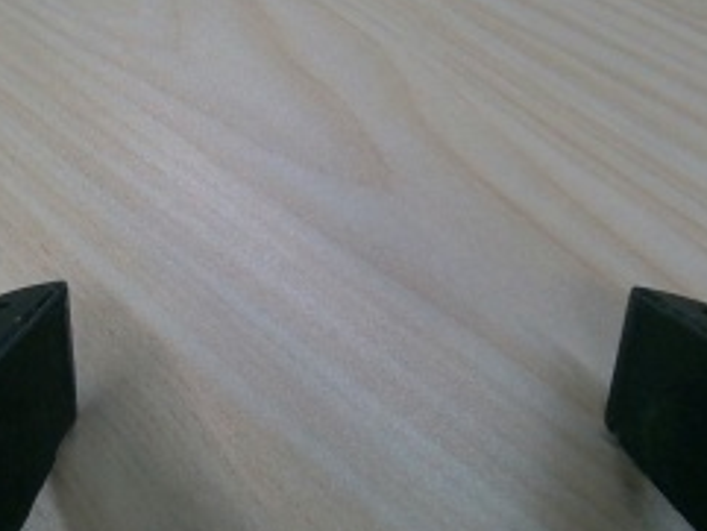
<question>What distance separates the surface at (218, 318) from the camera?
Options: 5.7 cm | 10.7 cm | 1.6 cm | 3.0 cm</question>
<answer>10.7 cm</answer>
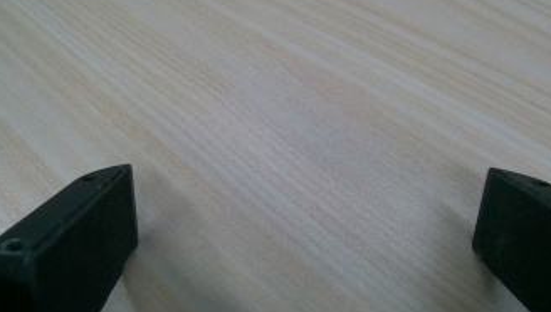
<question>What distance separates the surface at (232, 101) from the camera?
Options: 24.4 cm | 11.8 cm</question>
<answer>11.8 cm</answer>
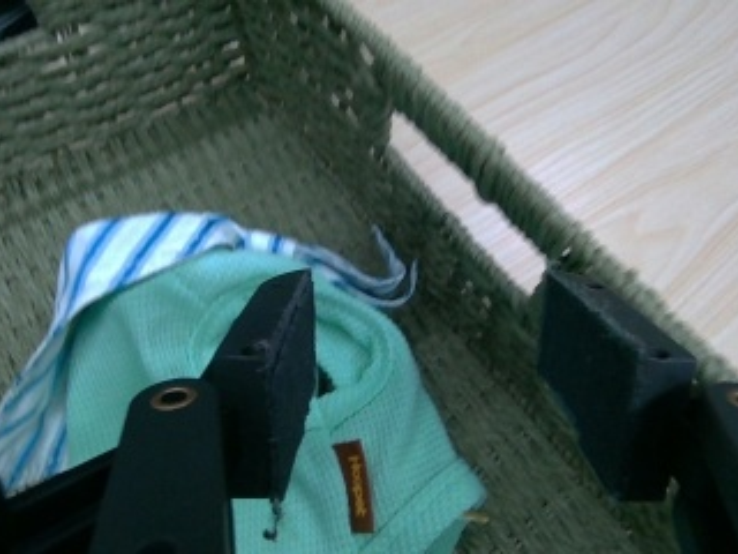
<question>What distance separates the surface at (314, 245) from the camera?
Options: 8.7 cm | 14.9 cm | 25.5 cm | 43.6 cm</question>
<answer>25.5 cm</answer>
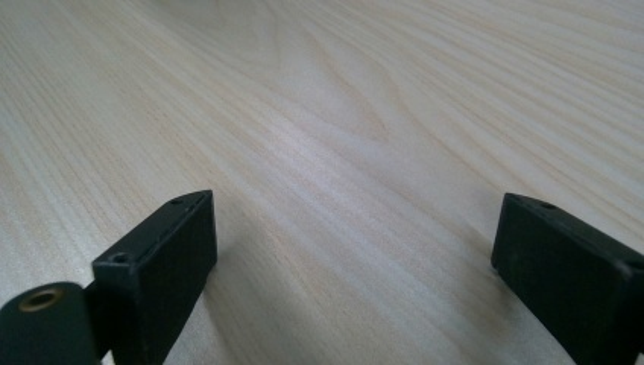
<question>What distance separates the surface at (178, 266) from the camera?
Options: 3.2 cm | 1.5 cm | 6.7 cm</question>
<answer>6.7 cm</answer>
